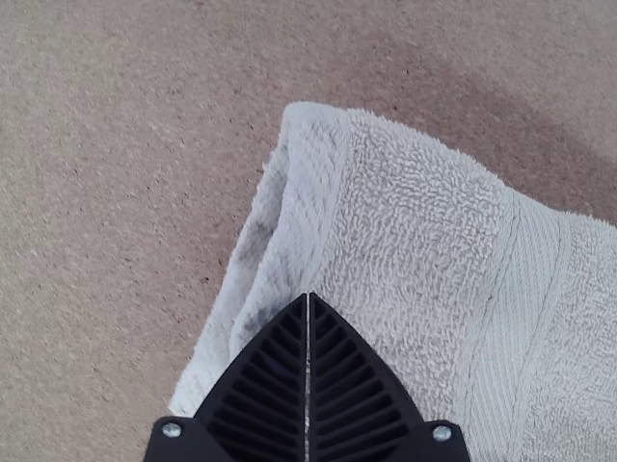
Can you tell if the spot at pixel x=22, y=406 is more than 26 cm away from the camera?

no

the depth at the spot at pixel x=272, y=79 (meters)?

0.172 m

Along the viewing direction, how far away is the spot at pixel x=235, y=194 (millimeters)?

169 mm

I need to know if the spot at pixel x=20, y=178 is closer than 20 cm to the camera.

yes

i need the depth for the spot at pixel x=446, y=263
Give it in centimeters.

16.1 cm

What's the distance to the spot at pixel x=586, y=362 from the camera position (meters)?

0.169 m

